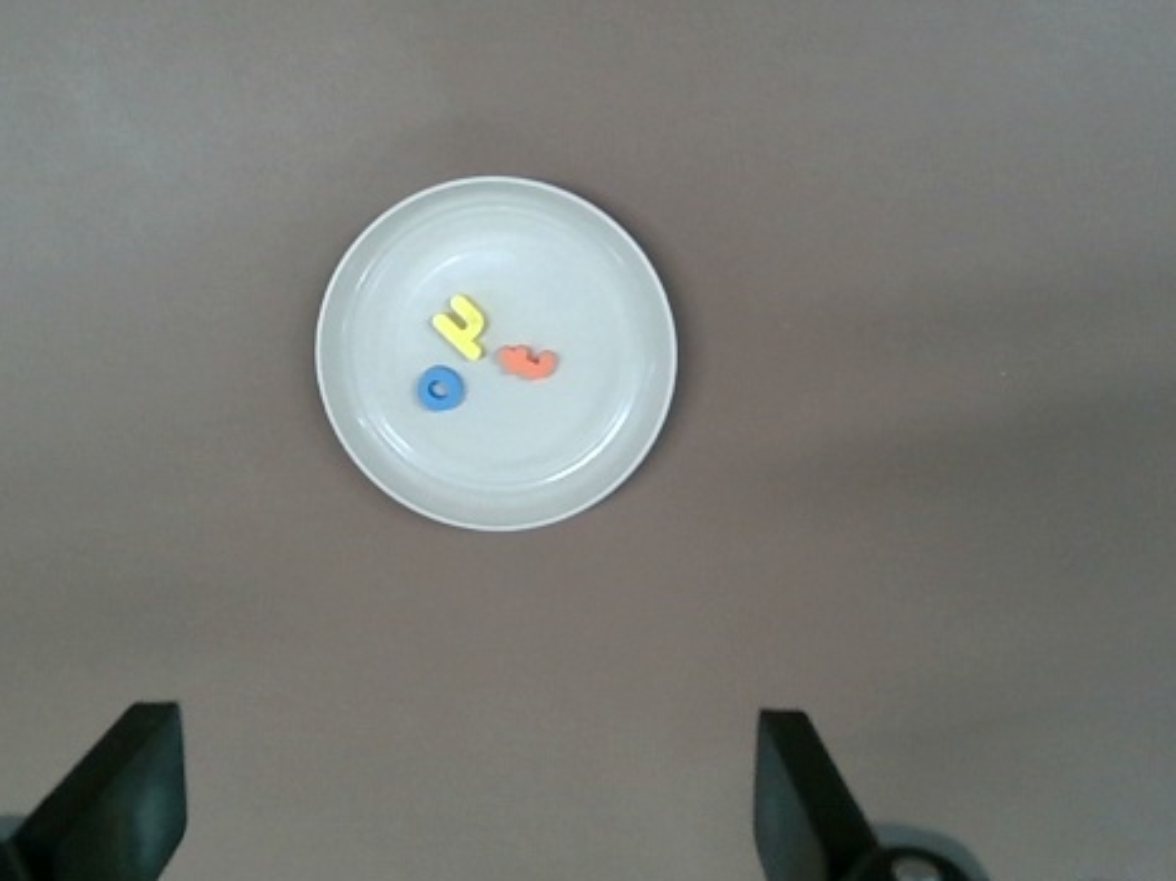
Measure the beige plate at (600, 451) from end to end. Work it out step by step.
Physical size ≈ 19.9 cm
Edge pixels: (316, 353), (676, 353)
Size in pixels = 676 - 316 = 360 px
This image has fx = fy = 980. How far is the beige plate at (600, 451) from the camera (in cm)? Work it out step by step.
Depth = focal length · physical size / size in pixels = 980 · 19.9 / 360 = 54.2 cm
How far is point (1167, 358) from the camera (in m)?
0.543
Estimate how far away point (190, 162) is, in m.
0.546
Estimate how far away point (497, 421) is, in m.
0.563
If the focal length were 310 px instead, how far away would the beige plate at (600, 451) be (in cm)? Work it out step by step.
Depth = focal length · physical size / size in pixels = 310 · 19.9 / 360 = 17.1 cm
